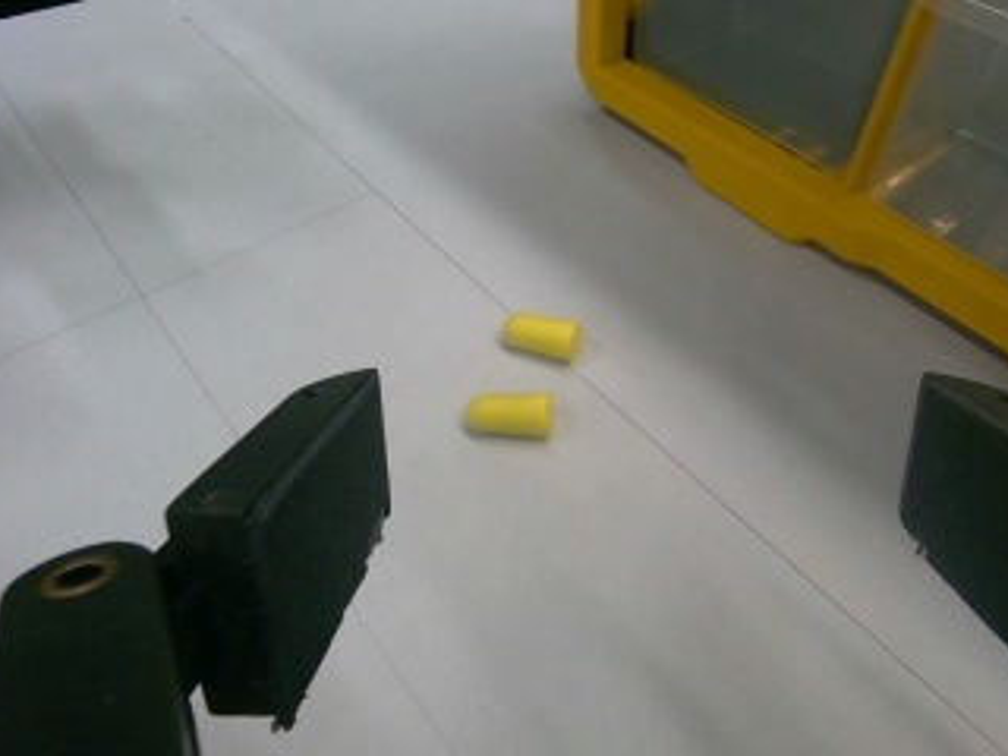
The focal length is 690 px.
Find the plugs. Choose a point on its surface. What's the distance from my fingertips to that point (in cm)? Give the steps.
Where the fingertips would meet: at (635, 429), depth ≈ 11.2 cm
Plugs: at (508, 414), depth ≈ 19.5 cm
Forward = object depth - fingertip depth = 19.5 - 11.2 = 8.3 cm
Right of the fingertips ≈ -2.9 cm
Down from the fingertips ≈ 0.2 cm
Total distance = sqrt(forward^2 + right^2 + down^2) = sqrt(8.3^2 + (-2.9)^2 + 0.2^2) = 8.8 cm
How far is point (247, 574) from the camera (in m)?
0.064
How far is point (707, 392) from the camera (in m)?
0.213
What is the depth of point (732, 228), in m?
0.261
